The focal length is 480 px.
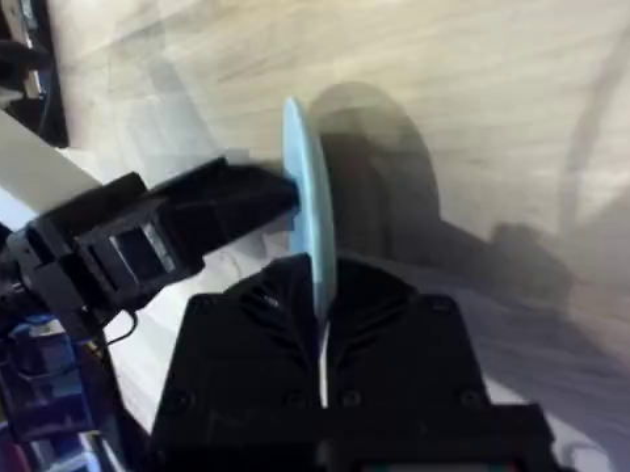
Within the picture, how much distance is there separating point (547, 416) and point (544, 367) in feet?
0.069

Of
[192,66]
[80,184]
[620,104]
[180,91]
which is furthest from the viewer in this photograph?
[180,91]

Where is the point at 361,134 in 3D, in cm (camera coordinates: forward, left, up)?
(21.3, -2.1, 4.5)

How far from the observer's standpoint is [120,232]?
222 millimetres

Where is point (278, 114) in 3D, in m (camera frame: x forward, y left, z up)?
(0.254, 0.019, 0.064)

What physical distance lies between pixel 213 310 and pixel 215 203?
0.086m

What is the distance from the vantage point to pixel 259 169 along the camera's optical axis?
262 millimetres

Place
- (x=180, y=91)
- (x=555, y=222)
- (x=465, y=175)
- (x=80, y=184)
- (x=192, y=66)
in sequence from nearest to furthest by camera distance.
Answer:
(x=555, y=222), (x=465, y=175), (x=80, y=184), (x=192, y=66), (x=180, y=91)

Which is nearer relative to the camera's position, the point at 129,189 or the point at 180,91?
the point at 129,189

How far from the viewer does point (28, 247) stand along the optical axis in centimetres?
22.7

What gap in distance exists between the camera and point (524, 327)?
0.590 feet

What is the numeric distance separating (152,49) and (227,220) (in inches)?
7.33

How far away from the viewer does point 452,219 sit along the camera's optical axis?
18.9 cm

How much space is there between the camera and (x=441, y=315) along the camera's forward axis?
142mm

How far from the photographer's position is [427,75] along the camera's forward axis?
0.178 m

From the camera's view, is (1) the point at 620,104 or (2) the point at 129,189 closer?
(1) the point at 620,104

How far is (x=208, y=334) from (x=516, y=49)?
5.08 inches

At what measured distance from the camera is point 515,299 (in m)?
0.179

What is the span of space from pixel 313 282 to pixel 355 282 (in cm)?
1.5

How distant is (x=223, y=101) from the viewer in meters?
0.292

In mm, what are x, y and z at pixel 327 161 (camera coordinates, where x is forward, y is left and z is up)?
(235, -6, 36)

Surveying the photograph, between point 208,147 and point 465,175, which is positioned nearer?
point 465,175

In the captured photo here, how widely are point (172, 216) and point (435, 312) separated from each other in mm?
129
